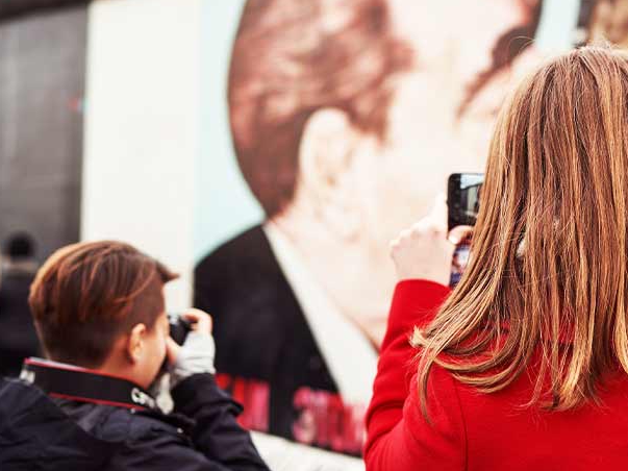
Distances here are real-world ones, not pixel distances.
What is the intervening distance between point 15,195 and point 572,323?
15.3 ft

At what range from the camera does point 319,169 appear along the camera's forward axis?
3491 millimetres

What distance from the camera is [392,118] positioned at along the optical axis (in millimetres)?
3230

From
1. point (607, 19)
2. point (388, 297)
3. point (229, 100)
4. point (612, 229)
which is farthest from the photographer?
point (229, 100)

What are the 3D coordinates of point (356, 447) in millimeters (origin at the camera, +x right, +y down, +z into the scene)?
(185, 921, 3284)

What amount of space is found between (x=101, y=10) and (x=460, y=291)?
3.93 metres

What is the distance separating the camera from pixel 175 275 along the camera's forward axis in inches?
75.5

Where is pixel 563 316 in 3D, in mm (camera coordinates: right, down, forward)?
(331, 107, 994)

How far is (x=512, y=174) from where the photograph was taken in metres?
1.05

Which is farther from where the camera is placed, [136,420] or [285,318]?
[285,318]

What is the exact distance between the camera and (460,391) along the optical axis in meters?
0.99

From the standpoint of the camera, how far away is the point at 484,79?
2993mm

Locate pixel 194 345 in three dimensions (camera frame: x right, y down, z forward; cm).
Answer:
(-28, 26, 178)

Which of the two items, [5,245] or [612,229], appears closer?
[612,229]

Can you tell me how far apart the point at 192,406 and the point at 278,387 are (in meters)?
1.96

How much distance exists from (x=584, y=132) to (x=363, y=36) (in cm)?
246

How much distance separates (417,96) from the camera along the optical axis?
10.4 ft

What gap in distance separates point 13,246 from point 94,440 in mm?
3576

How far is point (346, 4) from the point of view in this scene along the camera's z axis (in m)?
3.43

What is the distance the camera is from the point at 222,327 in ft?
12.8

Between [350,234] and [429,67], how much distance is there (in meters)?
0.80

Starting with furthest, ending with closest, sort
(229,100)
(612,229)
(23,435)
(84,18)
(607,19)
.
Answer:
1. (84,18)
2. (229,100)
3. (607,19)
4. (23,435)
5. (612,229)
